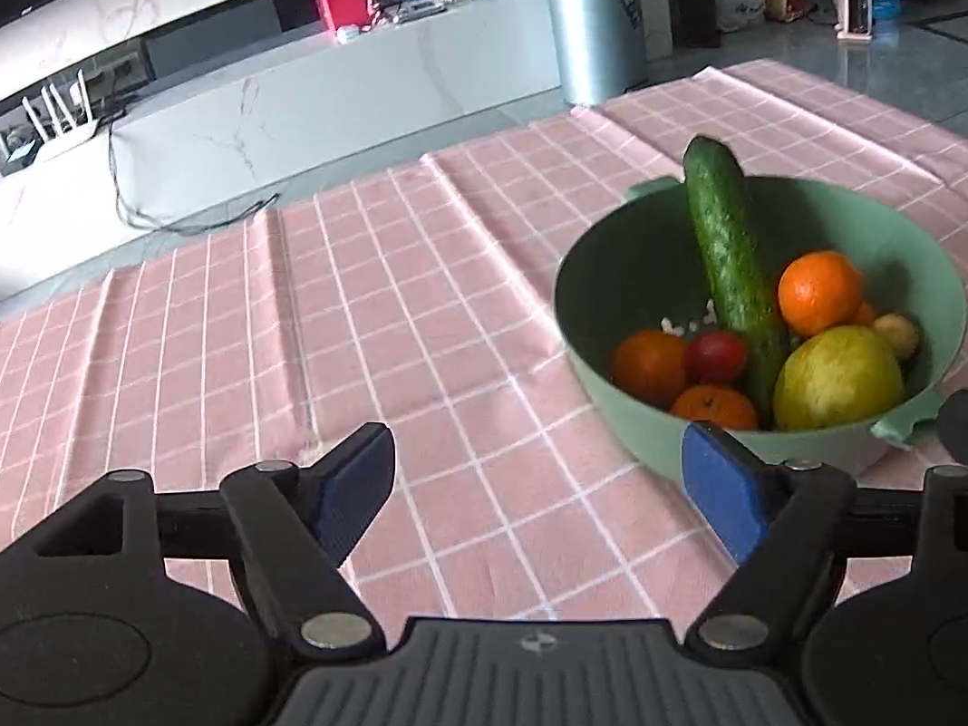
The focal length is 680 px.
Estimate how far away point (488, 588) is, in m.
0.27
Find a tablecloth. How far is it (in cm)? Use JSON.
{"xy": [217, 340], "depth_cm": 45.8}
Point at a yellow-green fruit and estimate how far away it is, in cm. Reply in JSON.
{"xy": [838, 381], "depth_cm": 26.1}
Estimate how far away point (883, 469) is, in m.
0.28
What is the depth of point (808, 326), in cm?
30.0
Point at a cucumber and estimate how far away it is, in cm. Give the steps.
Pixel: (730, 249)
Edges: (707, 286), (767, 269)
Span in pixels = sqrt((767 - 707)^2 + (286 - 269)^2) = 62 px
Physical span ≈ 3.1 cm
Depth = focal length * physical span / span in pixels = 680 * 3.1 / 62 = 34.0 cm
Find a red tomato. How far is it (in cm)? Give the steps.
Pixel: (718, 355)
Edges: (685, 355), (747, 358)
Span in pixels = sqrt((747 - 685)^2 + (358 - 355)^2) = 62 px
Physical span ≈ 3.0 cm
Depth = focal length * physical span / span in pixels = 680 * 3.0 / 62 = 32.9 cm
